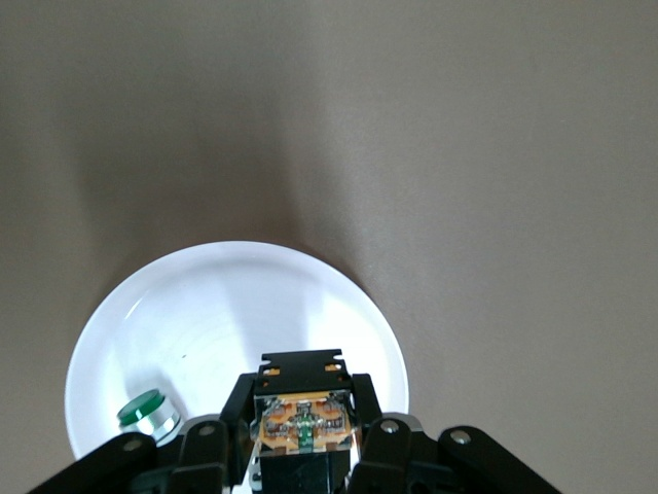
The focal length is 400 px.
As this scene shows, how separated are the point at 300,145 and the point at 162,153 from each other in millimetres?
74

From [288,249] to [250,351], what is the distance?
65 millimetres

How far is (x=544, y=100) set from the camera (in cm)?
22.4

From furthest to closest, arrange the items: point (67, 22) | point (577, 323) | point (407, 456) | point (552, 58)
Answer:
point (577, 323), point (552, 58), point (67, 22), point (407, 456)

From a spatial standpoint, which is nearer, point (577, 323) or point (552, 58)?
point (552, 58)

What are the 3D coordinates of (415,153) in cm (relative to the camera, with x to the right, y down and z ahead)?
(4.7, -5.3, 22.3)

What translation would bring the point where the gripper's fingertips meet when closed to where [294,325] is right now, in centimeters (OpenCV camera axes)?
(-1.0, -1.6, 6.2)

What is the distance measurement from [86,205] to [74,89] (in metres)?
0.060

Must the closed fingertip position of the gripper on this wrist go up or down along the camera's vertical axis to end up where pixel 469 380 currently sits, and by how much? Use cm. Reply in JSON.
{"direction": "down", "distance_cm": 2.1}

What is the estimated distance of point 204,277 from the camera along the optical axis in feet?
0.712

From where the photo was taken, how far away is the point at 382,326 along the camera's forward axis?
0.723ft

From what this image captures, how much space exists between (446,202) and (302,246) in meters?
0.086

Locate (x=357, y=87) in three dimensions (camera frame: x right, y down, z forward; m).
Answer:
(0.014, -0.087, 0.216)

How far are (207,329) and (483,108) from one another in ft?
0.654

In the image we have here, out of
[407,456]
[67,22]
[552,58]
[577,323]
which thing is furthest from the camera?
[577,323]

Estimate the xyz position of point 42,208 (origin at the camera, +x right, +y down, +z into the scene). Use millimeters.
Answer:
(-155, -22, 212)

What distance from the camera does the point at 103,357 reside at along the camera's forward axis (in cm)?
21.6

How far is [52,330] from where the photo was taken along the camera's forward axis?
22.1 cm

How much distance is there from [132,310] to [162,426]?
0.208 ft

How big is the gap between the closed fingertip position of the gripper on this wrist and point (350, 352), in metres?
0.069

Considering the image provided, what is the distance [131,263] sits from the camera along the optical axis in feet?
0.719

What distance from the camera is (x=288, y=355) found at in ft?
0.505

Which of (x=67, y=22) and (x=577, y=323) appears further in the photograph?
(x=577, y=323)

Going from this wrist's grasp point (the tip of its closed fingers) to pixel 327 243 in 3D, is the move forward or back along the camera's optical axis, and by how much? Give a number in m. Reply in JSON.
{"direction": "forward", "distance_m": 0.063}

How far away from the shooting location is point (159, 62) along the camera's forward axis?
20.6 centimetres

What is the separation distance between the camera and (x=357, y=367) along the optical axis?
230mm

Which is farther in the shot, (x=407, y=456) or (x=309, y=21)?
(x=309, y=21)
